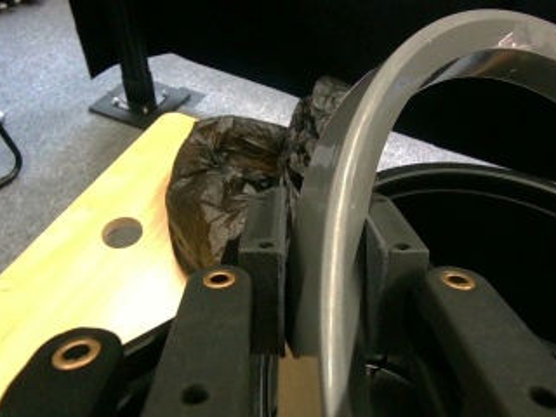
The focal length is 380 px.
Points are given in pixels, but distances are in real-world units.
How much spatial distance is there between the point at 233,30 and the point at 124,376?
4.802 ft

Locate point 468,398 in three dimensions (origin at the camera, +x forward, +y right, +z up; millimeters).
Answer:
(54, 28, -28)

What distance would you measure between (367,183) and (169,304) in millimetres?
382

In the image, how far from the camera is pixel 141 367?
66mm

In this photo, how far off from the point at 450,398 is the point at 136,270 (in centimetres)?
43.6

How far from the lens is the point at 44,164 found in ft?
4.389

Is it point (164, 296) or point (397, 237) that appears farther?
point (164, 296)

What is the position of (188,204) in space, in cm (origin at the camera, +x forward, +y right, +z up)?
(39.8, -9.4, 0.5)

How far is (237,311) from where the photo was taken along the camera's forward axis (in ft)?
0.214

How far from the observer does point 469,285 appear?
72mm

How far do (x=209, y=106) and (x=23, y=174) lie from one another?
0.739m

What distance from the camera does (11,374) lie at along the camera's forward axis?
0.364 meters

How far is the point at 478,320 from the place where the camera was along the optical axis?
0.204 ft

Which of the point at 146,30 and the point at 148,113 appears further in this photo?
the point at 148,113

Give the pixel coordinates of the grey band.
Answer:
(332,252)

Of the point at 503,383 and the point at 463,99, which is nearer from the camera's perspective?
the point at 503,383

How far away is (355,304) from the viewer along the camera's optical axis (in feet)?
0.262

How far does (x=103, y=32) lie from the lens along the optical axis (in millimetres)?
1353
